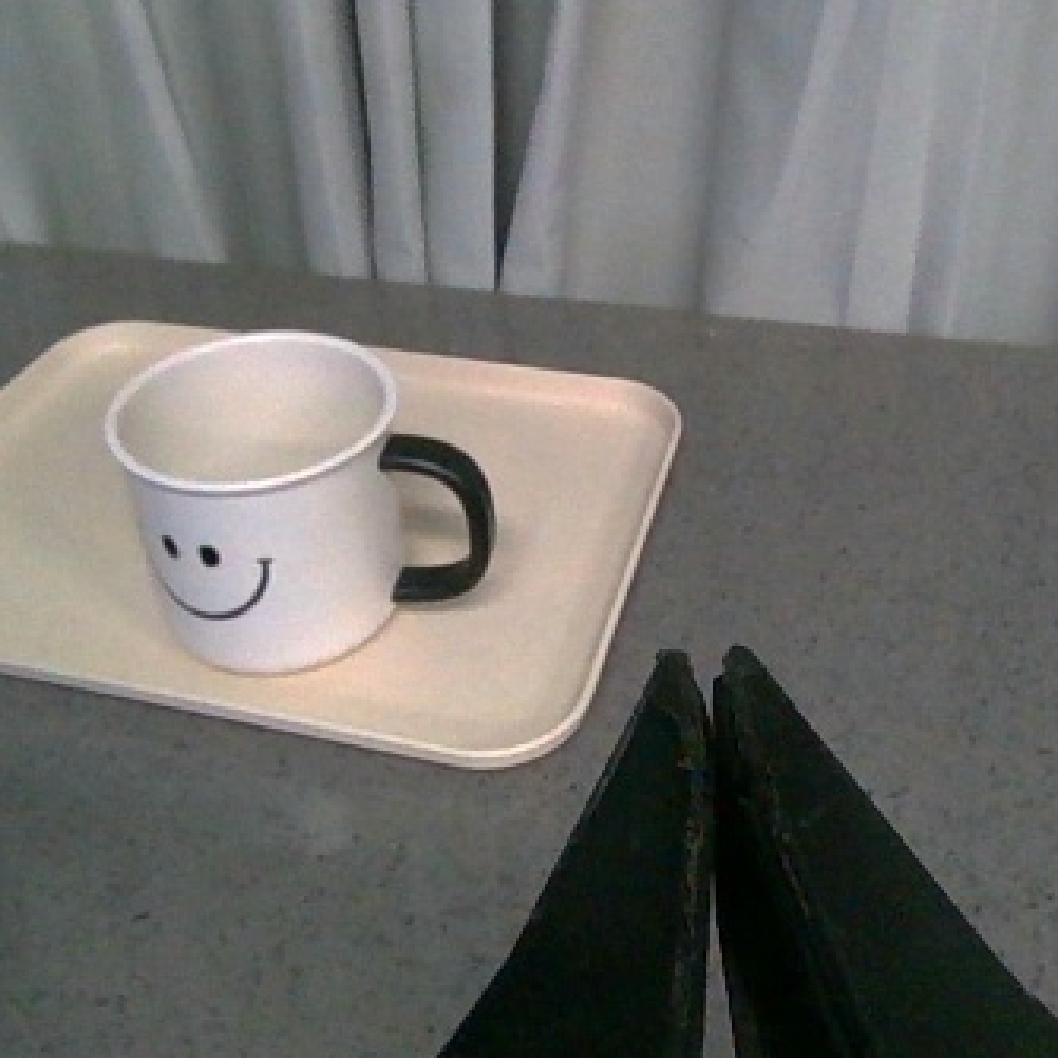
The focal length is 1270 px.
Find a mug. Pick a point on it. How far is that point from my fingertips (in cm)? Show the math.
Where the fingertips would meet: pixel (705, 688), depth ≈ 10.0 cm
Mug: pixel (258, 445), depth ≈ 45.9 cm
Ahead = object depth - fingertip depth = 45.9 - 10.0 = 35.9 cm
Right of the fingertips ≈ -13.4 cm
Down from the fingertips ≈ -0.8 cm
Total distance = sqrt(ahead^2 + right^2 + down^2) = sqrt(35.9^2 + (-13.4)^2 + (-0.8)^2) = 38.3 cm
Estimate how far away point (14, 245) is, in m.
0.742
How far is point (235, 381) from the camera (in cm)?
45.0
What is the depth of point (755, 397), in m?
0.588
